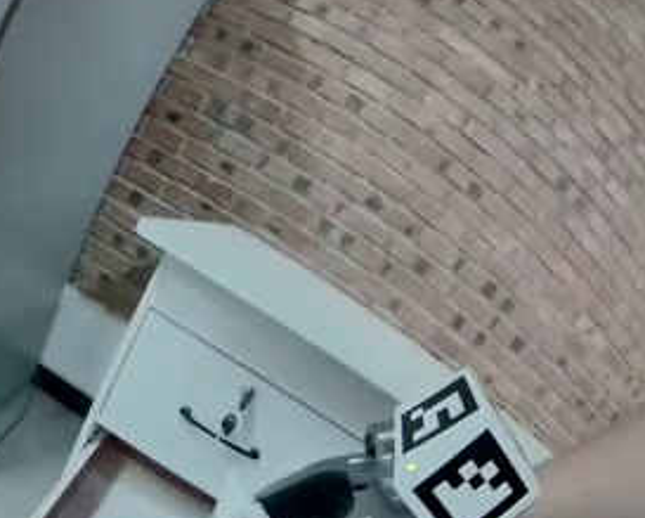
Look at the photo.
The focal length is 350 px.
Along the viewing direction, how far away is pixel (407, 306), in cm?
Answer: 99.2 centimeters
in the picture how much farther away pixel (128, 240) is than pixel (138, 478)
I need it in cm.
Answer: 42.5 centimeters
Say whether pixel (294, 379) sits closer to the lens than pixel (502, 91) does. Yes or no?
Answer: Yes
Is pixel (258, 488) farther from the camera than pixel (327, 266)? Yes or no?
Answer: No
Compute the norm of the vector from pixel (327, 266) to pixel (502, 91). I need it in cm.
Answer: 67.2 centimeters
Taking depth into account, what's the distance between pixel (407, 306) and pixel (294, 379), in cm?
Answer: 65.3 centimeters
